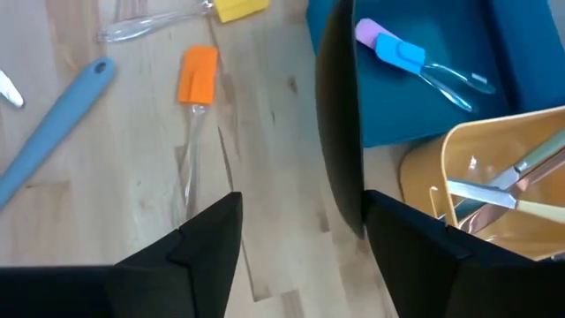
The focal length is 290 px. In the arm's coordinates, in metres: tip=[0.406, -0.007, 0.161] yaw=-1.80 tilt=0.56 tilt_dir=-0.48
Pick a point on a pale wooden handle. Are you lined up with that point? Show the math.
Pale wooden handle: pixel (552, 212)
Spot straight below the gripper: (265, 207)
Gap right in the image ≈ 0.268 m
Gap up in the image ≈ -0.004 m
Image right, in the arm's axes = (cos(yaw), sin(yaw)) = (cos(-1.80), sin(-1.80)) = (-0.227, -0.974)
Image up, in the arm's axes = (-sin(yaw), cos(yaw)) = (0.974, -0.227)
Move = gap right * image right + gap up * image up = 0.268 * (-0.227, -0.974) + (-0.004) * (0.974, -0.227) = (-0.065, -0.260) m
New position = tip + move = (0.406, -0.007) + (-0.065, -0.260) = (0.341, -0.267) m
Length of the move = sqrt((-0.065)^2 + (-0.260)^2) = 0.268 m
Lined up (within 0.02 m)? 0.268 >= 0.02, so no
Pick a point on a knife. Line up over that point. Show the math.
Knife: pixel (73, 104)
Spot straight below the gripper: (265, 207)
Gap right in the image ≈ -0.169 m
Gap up in the image ≈ 0.085 m
Image right, in the arm's axes = (cos(yaw), sin(yaw)) = (cos(-1.80), sin(-1.80)) = (-0.227, -0.974)
Image up, in the arm's axes = (-sin(yaw), cos(yaw)) = (0.974, -0.227)
Move = gap right * image right + gap up * image up = -0.169 * (-0.227, -0.974) + 0.085 * (0.974, -0.227) = (0.121, 0.145) m
New position = tip + move = (0.406, -0.007) + (0.121, 0.145) = (0.527, 0.138) m
Length of the move = sqrt(0.121^2 + 0.145^2) = 0.189 m
Lined up to begin with (within 0.02 m)? 0.189 >= 0.02, so no
